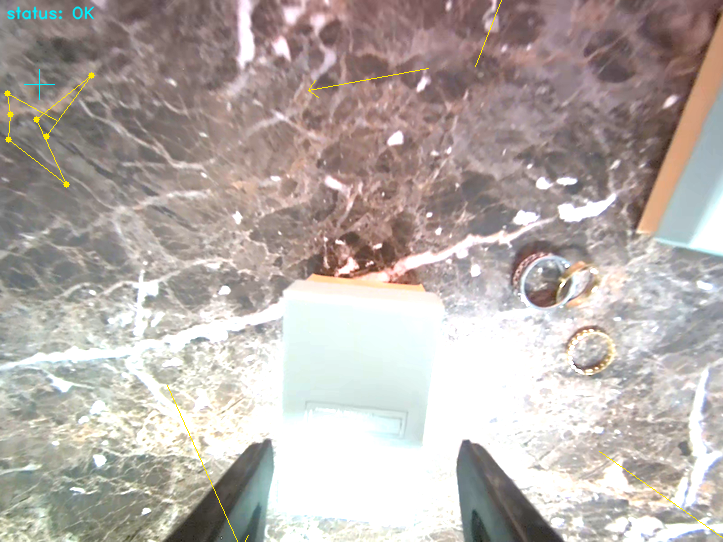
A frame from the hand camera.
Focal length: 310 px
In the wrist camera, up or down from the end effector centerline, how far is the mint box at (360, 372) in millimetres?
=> 19 millimetres up
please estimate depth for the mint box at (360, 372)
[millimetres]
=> 98 millimetres
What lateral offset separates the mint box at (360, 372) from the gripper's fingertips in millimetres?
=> 2 millimetres to the left
